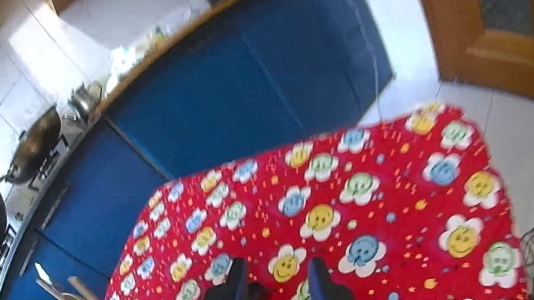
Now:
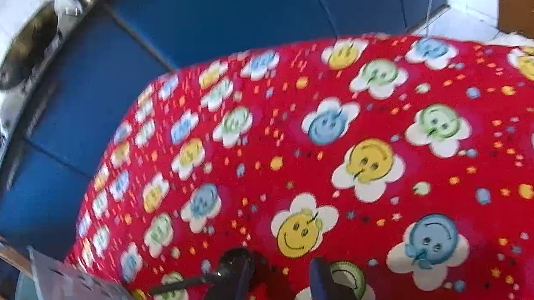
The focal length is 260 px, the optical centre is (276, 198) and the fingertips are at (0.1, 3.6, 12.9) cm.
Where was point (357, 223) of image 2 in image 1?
[318, 253]
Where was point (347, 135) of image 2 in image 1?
[305, 207]
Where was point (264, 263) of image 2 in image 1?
[267, 290]
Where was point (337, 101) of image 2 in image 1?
[297, 188]
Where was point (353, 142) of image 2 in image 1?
[309, 209]
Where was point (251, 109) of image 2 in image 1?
[244, 202]
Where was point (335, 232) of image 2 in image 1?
[306, 261]
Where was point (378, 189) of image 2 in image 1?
[326, 232]
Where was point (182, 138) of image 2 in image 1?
[196, 228]
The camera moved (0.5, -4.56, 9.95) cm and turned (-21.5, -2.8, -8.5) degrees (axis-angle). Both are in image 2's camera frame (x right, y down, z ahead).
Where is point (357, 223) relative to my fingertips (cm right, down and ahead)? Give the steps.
In image 1: (318, 253)
Lens distortion: small
Without the rotation = (318, 253) rotated by (21.5, 2.8, 8.5) degrees = (329, 161)
Shift in y = 161 − 223 = -62 px
Pixels from centre = 161 − 198 = -37 px
Depth = (focal length × move down − pixels from centre × move ahead) ÷ shift = (260 × (-4.56) − (-37) × 9.95) ÷ (-62) = (-1185.6 − (-368.15)) ÷ (-62) = -817.45 ÷ (-62) = 13.2 cm
Right of the camera ≈ 4.3 cm
Down from the camera ≈ 1.3 cm
From the fingertips = (right, down, depth) − fingertips = (4.3, 1.3, 13.2) − (0.1, 3.6, 12.9) = (4.2, -2.3, 0.3) cm
If I closed now, would that point be between the fingertips? no
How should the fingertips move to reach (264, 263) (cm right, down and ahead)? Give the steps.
In image 1: (267, 290)
Lens distortion: small
Without the rotation = (267, 290) rotated by (21.5, 2.8, 8.5) degrees = (274, 188)
Shift in y = 188 − 263 = -75 px
Pixels from centre = 188 − 198 = -10 px
Depth = (focal length × move down − pixels from centre × move ahead) ÷ shift = (260 × (-4.56) − (-10) × 9.95) ÷ (-75) = (-1185.6 − (-99.5)) ÷ (-75) = -1086.1 ÷ (-75) = 14.5 cm
Right of the camera = (x − centre x) × depth ÷ focal length = (264 − 276) × 14.5 ÷ 260 = -0.7 cm
Down from the camera = (y − centre y) × depth ÷ focal length = (263 − 198) × 14.5 ÷ 260 = 3.6 cm
From the fingertips = (right, down, depth) − fingertips = (-0.7, 3.6, 14.5) − (0.1, 3.6, 12.9) = (-0.8, 0.0, 1.6) cm
If I closed now, would that point be between the fingertips? no
